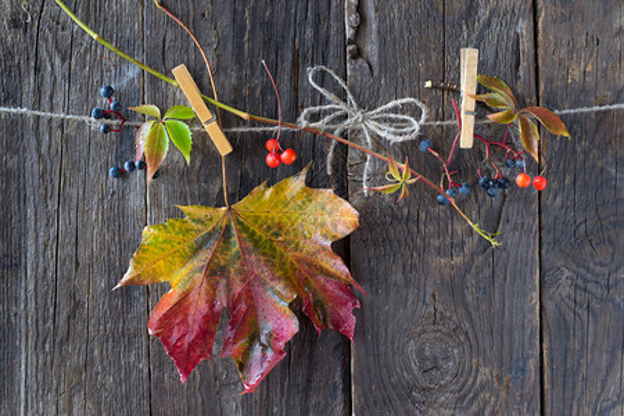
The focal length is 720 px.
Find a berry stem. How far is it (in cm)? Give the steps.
Pixel: (278, 104)
Edges: (264, 60), (273, 151)
Size in the image = sqrt((273 - 264)**2 + (151 - 60)**2) = 91 px
Actual size ~ 6.6 cm
Depth = focal length * actual size / size in the image = 720 * 6.6 / 91 = 52.2 cm
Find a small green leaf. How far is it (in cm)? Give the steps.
Pixel: (156, 149)
Edges: (149, 182), (160, 124)
Size in the image = sqrt((160 - 149)**2 + (182 - 124)**2) = 59 px
Actual size ~ 4.2 cm
Depth = focal length * actual size / size in the image = 720 * 4.2 / 59 = 51.3 cm
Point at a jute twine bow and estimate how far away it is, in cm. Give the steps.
Pixel: (361, 119)
Edges: (305, 108), (418, 133)
Size in the image = sqrt((418 - 305)**2 + (133 - 108)**2) = 116 px
Actual size ~ 8.7 cm
Depth = focal length * actual size / size in the image = 720 * 8.7 / 116 = 54.0 cm
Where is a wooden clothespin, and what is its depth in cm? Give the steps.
Pixel: (466, 92)
Edges: (466, 147), (469, 47)
Size in the image = sqrt((469 - 466)**2 + (147 - 47)**2) = 100 px
Actual size ~ 7.0 cm
Depth = focal length * actual size / size in the image = 720 * 7.0 / 100 = 50.4 cm
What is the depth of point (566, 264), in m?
0.55
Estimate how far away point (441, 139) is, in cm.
54.8
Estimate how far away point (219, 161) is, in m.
0.55
